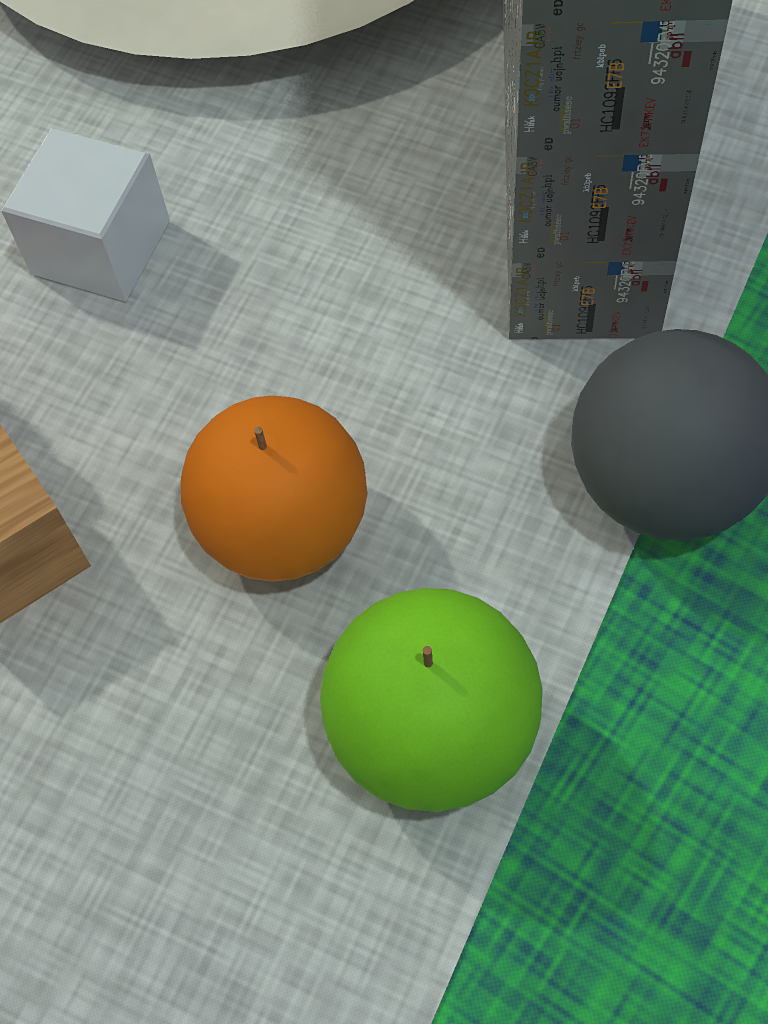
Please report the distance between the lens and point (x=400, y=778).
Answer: 39.2 cm.
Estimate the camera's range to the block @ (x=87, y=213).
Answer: 49.3 cm.
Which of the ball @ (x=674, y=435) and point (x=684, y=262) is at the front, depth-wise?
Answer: The ball @ (x=674, y=435).
